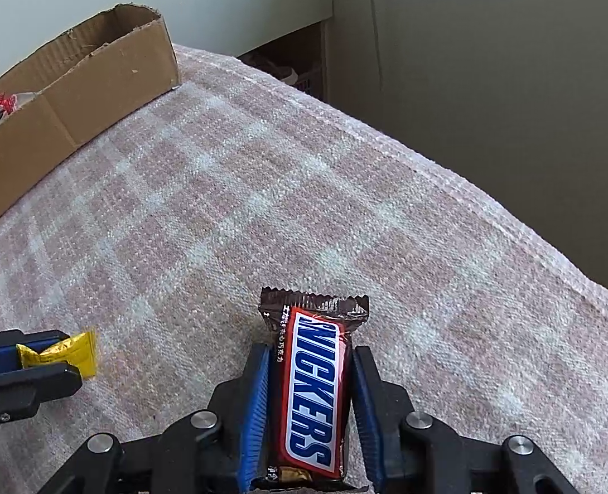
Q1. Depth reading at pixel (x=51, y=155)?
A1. 19.8cm

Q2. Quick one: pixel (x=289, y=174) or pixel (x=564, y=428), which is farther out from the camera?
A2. pixel (x=289, y=174)

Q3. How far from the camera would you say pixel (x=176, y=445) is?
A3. 6.5cm

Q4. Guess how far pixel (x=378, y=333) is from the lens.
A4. 13.2cm

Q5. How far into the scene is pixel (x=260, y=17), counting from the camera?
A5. 49.5cm

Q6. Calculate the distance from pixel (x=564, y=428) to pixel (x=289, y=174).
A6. 18.3cm

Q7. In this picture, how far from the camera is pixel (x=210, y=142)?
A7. 20.0cm

